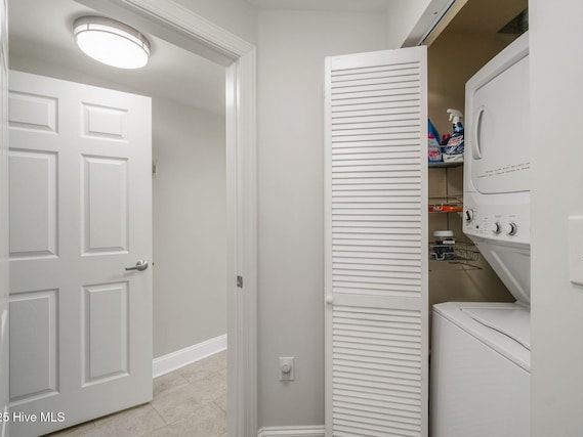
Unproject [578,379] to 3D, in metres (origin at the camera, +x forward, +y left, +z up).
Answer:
(0.52, -0.56, -0.31)

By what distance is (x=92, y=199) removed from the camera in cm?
179

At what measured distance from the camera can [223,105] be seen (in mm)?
2737

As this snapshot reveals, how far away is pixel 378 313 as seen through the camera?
128 centimetres

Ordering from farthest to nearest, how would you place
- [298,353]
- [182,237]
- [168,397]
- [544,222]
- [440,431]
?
[182,237], [168,397], [298,353], [440,431], [544,222]

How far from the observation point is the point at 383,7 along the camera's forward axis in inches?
59.8

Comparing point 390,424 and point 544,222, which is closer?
point 544,222

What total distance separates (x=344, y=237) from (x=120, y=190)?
5.07 ft

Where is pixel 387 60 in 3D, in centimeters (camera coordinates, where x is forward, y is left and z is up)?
(125, -44, 73)

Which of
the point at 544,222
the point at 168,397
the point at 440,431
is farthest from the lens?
the point at 168,397

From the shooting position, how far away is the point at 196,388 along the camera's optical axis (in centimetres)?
218

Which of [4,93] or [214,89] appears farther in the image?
[214,89]

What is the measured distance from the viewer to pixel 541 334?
0.61 metres

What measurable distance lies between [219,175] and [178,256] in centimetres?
92

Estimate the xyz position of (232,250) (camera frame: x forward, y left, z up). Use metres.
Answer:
(1.51, 0.32, -0.17)

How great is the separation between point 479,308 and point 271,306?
1.03 m

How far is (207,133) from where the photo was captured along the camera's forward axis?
2.82m

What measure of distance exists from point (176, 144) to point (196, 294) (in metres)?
1.45

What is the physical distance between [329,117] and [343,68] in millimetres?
239

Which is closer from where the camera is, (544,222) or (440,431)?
(544,222)

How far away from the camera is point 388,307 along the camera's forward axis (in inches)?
49.6

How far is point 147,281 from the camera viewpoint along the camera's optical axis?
198cm

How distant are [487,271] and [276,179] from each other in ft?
4.27
